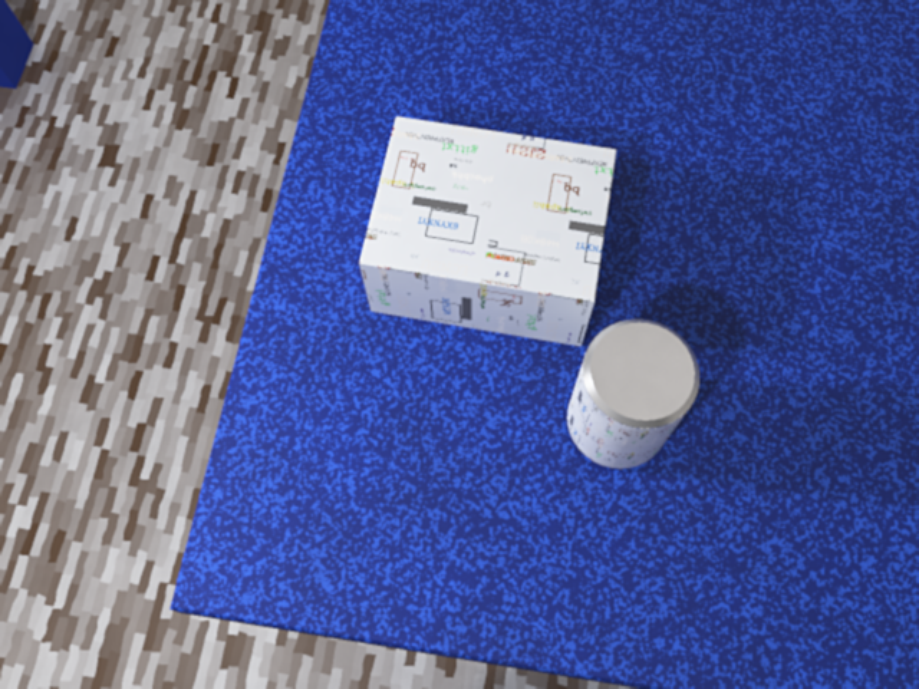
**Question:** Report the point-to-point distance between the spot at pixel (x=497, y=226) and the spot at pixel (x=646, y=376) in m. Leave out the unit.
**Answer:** 0.155

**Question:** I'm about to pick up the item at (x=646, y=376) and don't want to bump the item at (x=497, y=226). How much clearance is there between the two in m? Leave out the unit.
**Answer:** 0.027

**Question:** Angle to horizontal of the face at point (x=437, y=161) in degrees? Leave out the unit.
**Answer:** 0

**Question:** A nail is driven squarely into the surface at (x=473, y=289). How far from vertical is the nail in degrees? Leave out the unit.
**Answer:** 89

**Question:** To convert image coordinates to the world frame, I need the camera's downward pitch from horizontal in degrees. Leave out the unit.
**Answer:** 68

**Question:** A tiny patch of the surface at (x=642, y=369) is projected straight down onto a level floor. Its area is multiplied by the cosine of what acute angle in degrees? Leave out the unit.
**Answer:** 0

